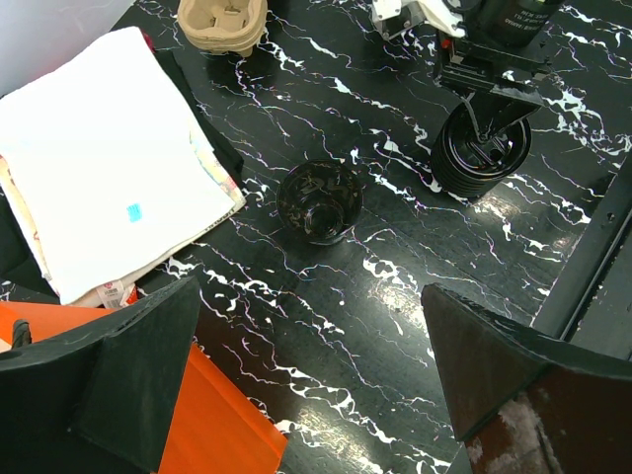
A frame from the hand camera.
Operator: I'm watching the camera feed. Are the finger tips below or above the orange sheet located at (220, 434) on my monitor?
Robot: above
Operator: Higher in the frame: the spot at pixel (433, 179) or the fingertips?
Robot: the spot at pixel (433, 179)
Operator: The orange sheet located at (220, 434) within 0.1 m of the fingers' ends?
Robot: no
